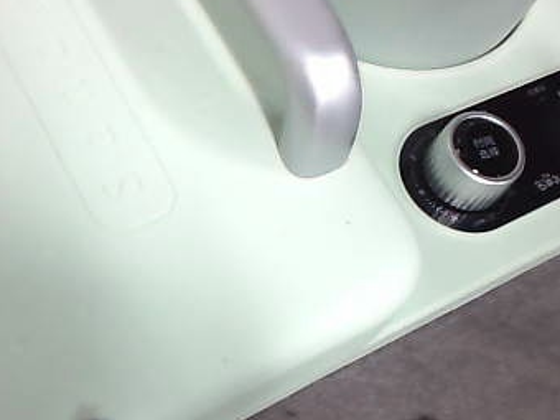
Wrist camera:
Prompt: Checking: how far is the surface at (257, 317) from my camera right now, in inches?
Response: 8.3

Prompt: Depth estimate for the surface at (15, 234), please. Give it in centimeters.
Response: 20.8

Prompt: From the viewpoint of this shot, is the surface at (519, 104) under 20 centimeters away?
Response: no

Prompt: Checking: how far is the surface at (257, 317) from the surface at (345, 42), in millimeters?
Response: 83

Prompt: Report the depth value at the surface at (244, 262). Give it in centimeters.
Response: 21.9

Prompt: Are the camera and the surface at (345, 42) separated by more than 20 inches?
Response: no

